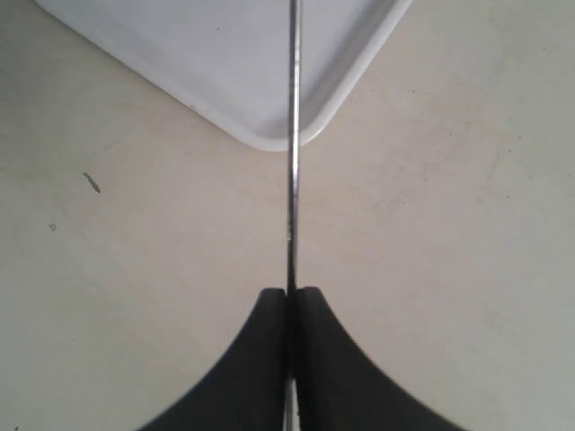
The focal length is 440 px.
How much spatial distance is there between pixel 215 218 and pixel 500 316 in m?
0.149

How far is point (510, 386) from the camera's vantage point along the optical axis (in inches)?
8.33

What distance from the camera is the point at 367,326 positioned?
0.220 m

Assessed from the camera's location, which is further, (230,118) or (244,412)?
(230,118)

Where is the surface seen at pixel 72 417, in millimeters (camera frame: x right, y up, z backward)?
(-112, -115, -234)

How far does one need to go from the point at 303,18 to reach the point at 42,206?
0.570 ft

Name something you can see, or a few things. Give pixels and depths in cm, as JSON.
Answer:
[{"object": "thin metal skewer", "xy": [292, 180], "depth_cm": 22.7}]

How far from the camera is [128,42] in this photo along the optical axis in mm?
244

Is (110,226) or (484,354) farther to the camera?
(110,226)

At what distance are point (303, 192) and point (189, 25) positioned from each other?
0.110m

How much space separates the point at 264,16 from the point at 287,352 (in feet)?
0.625

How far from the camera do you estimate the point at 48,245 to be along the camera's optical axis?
0.795 feet

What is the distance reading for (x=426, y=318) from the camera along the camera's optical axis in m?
0.218

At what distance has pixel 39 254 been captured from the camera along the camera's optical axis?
0.242m

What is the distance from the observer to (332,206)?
226mm

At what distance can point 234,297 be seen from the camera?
229 millimetres

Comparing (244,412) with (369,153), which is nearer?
(244,412)

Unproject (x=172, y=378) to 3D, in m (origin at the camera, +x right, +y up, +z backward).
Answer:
(-0.059, -0.093, -0.230)
